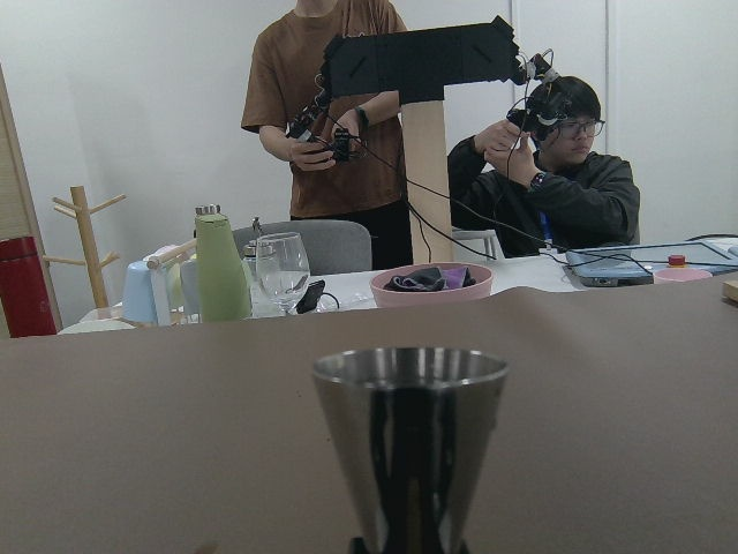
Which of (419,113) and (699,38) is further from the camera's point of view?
(699,38)

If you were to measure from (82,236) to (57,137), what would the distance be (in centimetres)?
176.8

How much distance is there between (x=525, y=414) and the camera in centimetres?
39.4

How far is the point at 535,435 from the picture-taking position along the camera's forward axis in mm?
365

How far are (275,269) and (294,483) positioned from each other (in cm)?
44.9

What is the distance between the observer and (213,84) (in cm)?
241.5

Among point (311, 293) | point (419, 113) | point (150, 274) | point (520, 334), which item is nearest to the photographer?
point (520, 334)

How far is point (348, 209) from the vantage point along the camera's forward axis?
1.638m

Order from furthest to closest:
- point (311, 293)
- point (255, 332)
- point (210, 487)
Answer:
1. point (311, 293)
2. point (255, 332)
3. point (210, 487)

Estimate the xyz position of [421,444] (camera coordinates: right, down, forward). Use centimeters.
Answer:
(1.1, 3.6, 11.7)

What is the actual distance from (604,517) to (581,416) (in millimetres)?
111

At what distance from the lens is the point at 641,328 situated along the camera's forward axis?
1.758ft

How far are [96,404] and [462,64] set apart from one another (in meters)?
1.019

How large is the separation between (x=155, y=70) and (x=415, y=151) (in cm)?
170.8

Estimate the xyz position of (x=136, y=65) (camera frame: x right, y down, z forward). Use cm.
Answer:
(-104.1, -96.0, 239.2)

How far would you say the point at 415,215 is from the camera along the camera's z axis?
1258 mm

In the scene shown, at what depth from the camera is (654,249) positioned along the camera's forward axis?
1.161 m

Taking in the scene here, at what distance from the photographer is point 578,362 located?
1.547ft

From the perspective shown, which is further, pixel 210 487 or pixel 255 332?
pixel 255 332

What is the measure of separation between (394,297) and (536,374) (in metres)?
0.339

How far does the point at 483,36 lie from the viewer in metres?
1.168

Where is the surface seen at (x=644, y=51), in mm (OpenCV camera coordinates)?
(1219, -1016, 2374)

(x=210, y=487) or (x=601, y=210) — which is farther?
(x=601, y=210)
